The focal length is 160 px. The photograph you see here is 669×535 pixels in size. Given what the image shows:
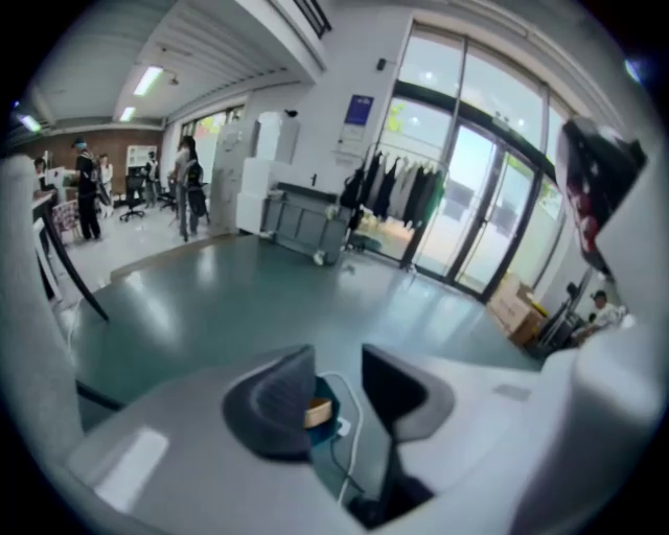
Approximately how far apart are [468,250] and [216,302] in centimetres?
296.3

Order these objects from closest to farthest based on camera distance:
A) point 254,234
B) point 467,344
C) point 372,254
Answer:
point 467,344
point 254,234
point 372,254

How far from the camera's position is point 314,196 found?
166.2 cm

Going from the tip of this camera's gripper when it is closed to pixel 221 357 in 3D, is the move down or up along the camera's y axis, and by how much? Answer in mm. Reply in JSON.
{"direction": "down", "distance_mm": 364}

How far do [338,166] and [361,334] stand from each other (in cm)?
196.8

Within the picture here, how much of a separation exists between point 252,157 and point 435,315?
117.25 inches

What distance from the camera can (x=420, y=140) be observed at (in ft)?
5.467

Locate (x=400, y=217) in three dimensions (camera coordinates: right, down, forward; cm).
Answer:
(71.1, -56.3, 162.1)

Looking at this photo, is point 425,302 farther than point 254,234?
No

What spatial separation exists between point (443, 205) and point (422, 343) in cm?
189.5

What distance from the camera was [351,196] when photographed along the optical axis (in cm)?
181.0

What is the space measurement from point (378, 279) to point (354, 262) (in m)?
0.399

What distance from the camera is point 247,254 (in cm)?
147.6

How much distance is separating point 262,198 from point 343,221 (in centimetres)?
107.7

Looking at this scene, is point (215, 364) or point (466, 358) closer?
point (215, 364)

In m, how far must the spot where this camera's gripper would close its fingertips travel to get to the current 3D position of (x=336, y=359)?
0.792

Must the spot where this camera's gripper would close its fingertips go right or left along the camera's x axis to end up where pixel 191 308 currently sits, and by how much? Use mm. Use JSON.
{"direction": "left", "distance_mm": 872}

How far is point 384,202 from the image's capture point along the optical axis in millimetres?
1599

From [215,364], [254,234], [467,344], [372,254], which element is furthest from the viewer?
[372,254]

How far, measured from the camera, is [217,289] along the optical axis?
934mm

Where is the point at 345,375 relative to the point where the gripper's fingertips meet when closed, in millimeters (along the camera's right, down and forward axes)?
(37, 484, 589)

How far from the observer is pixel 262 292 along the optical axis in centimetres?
107.2

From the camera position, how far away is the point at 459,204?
1800 millimetres

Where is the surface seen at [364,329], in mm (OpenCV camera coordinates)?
(190, 418, 1025)

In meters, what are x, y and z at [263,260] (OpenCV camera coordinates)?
(-0.708, -0.078, 1.456)

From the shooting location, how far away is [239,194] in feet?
6.062
